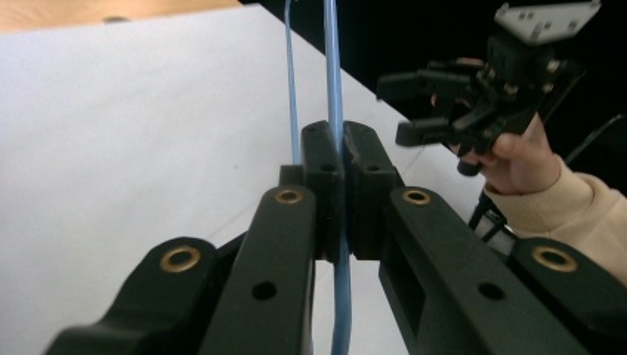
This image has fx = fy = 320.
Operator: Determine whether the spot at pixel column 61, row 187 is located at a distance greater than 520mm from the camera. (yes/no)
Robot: No
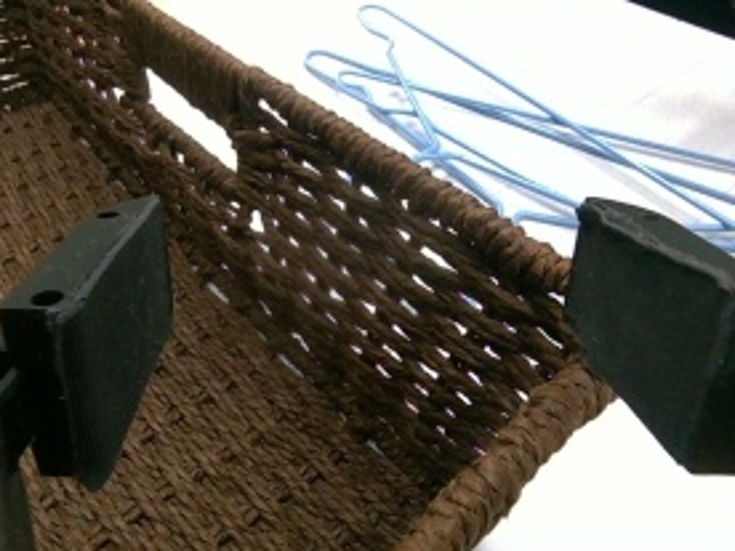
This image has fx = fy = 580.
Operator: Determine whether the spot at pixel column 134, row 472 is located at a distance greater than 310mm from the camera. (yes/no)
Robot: No
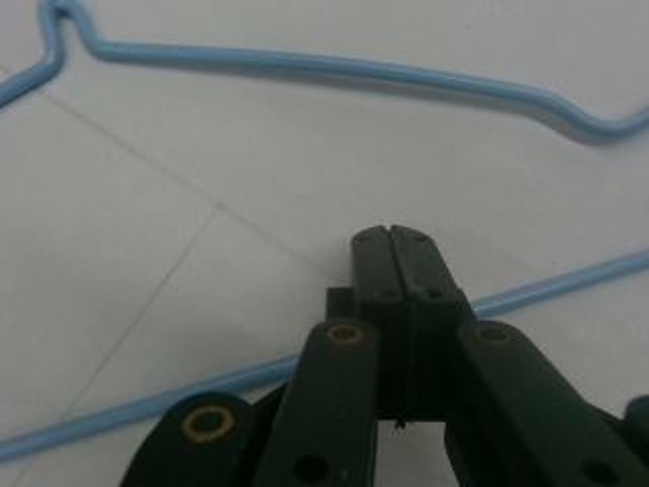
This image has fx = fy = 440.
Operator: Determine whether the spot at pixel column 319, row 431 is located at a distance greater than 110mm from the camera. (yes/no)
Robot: No
